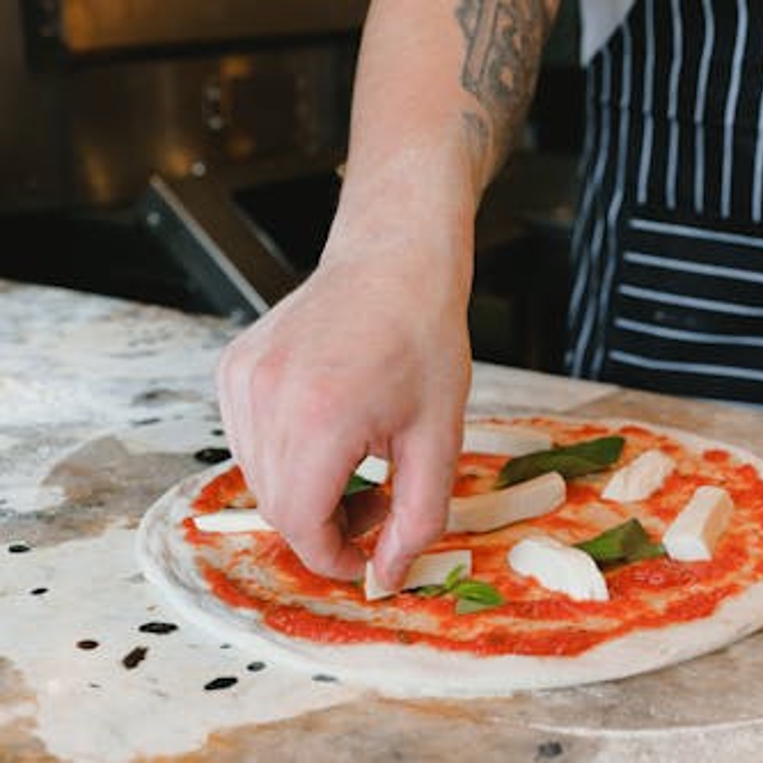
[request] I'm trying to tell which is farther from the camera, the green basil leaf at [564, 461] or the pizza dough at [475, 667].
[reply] The green basil leaf is the farther one.
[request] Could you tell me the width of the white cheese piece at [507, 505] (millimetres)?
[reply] My estimate is 15 millimetres.
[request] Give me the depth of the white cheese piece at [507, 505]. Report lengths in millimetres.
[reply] About 1011 millimetres from the camera.
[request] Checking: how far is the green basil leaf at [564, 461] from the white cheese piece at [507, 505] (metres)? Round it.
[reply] Roughly 0.06 metres.
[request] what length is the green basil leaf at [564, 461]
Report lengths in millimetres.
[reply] around 63 millimetres
